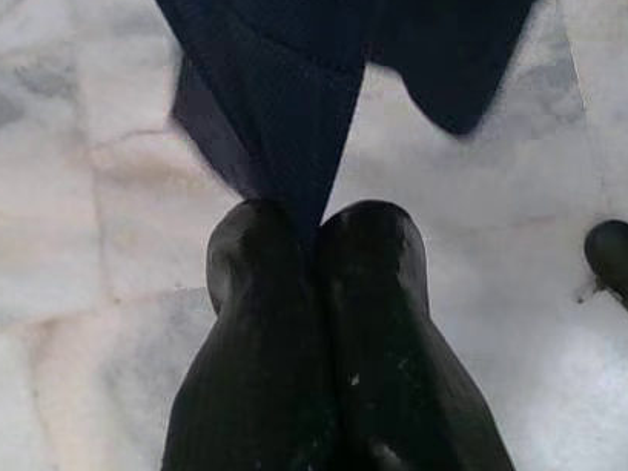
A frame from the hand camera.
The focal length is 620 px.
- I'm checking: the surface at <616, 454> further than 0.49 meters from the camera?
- Yes
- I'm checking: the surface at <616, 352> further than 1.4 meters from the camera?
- No
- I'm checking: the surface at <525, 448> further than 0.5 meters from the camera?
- Yes
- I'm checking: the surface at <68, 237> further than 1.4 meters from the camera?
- No
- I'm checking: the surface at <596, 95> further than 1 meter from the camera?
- No
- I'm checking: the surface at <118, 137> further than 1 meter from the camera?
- No
